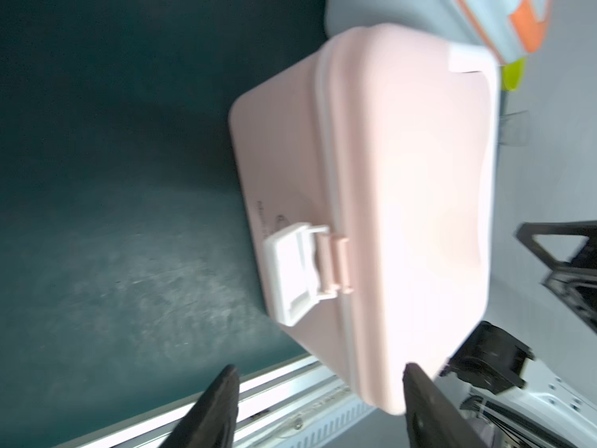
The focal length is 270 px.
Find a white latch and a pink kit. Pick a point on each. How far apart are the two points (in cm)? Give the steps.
White latch: at (305, 276), depth: about 14.1 cm
Pink kit: at (366, 135), depth: about 12.3 cm
Offset across the image: about 7.0 cm
Depth offset = 14.1 - 12.3 = 1.8 cm
Straight-line distance = sqrt(offset across the image^2 + depth offset^2) = sqrt(7.0^2 + 1.8^2) = 7.2 cm
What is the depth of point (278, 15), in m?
0.235
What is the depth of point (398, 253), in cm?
14.2
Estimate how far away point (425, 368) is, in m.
0.180
